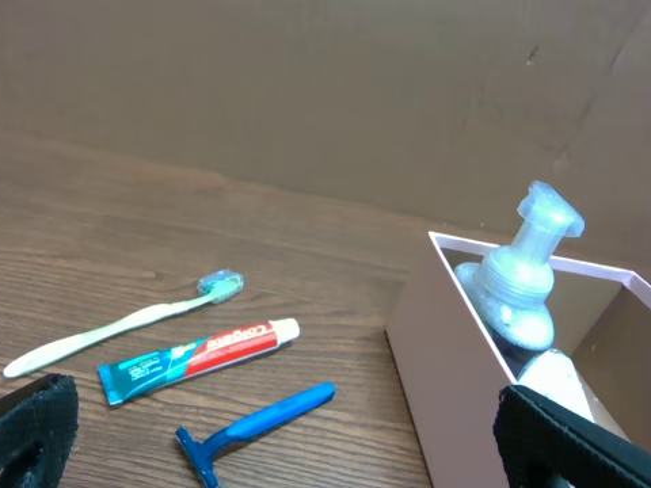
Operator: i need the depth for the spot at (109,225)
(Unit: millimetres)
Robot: 421
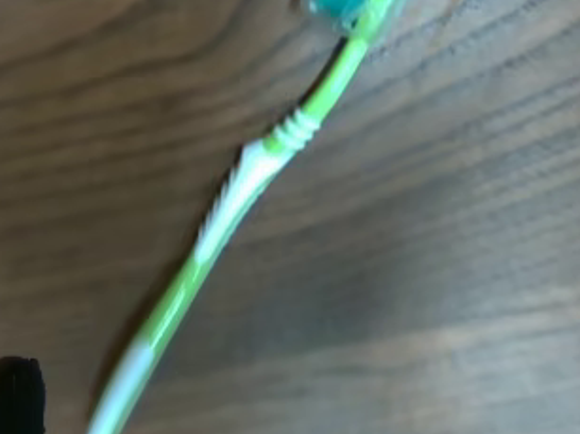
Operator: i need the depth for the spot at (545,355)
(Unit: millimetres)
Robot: 197
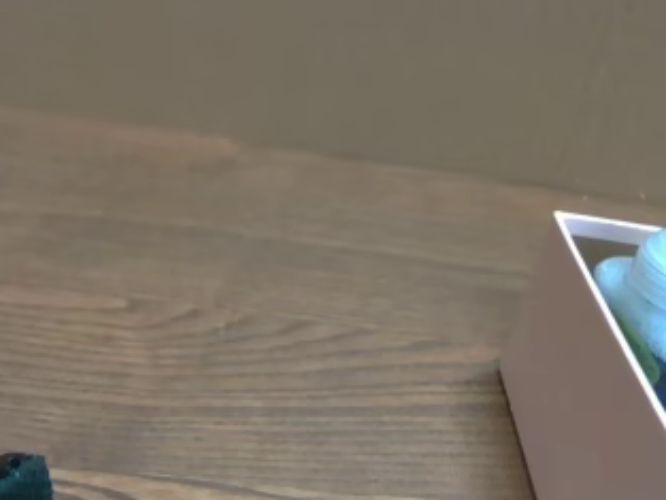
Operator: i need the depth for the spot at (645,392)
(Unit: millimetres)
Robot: 230
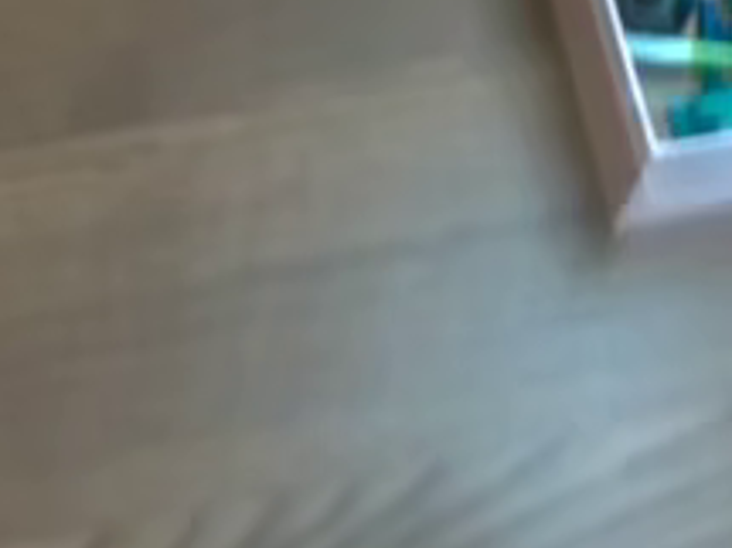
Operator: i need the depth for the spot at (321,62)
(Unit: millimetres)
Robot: 476
